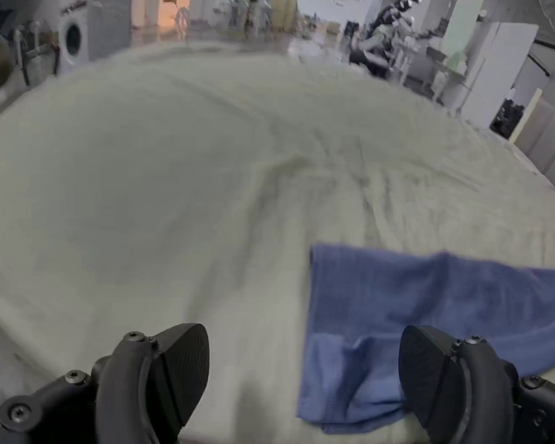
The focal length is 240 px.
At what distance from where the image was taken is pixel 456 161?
0.414 metres

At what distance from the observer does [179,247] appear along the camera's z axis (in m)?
0.188

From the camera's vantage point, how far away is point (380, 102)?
1.879 ft

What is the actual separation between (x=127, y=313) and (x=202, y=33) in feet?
19.942

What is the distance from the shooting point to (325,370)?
135 millimetres

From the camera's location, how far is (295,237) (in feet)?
0.691

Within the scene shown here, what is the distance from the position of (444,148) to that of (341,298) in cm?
49.1

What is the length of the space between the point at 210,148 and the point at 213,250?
0.145 m

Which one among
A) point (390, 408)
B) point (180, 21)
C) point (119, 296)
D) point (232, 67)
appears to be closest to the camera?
point (390, 408)

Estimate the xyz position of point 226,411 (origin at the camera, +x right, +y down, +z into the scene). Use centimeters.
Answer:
(-3.4, 11.3, 11.6)

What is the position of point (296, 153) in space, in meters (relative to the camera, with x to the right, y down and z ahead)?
(0.023, -0.088, 0.299)

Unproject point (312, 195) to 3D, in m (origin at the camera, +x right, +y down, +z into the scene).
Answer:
(0.037, -0.028, 0.251)

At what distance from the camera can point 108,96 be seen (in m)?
0.363

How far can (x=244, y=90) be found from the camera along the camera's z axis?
43.0 centimetres

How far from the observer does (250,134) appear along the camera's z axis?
0.315 metres

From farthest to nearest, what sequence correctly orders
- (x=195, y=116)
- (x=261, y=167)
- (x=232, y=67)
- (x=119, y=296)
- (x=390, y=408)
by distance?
1. (x=232, y=67)
2. (x=195, y=116)
3. (x=261, y=167)
4. (x=119, y=296)
5. (x=390, y=408)

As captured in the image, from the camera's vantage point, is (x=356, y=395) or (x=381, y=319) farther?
(x=381, y=319)

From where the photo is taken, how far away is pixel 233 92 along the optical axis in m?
0.416

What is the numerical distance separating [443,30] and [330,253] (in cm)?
641.4

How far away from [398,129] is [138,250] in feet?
1.673

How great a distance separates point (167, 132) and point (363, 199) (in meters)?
0.265

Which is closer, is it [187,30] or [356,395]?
[356,395]

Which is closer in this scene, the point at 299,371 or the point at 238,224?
the point at 299,371
